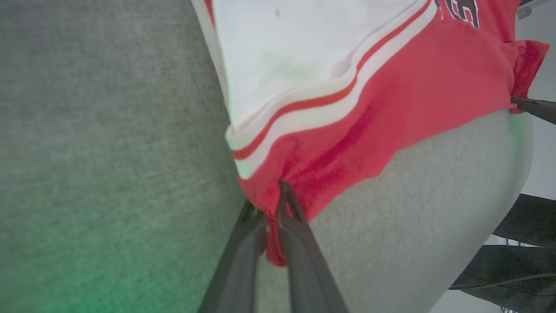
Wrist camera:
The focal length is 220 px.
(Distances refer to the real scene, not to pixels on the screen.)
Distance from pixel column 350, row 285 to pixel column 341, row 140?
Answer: 8.7 centimeters.
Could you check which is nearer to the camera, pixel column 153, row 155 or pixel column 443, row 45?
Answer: Pixel column 153, row 155.
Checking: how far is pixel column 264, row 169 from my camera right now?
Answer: 8.6 centimeters.
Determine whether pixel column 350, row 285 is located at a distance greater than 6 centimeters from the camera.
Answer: Yes.
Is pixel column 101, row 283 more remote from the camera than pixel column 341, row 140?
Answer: No.
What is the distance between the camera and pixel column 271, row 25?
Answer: 9.0 centimeters.
